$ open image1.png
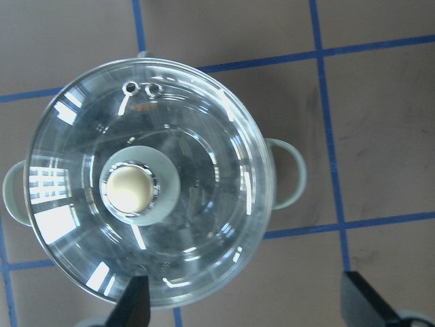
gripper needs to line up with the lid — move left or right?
left
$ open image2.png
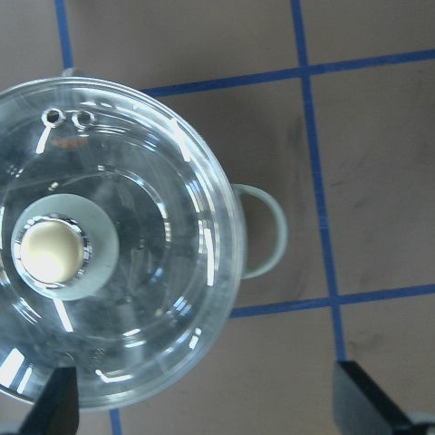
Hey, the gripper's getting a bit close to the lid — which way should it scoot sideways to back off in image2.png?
right
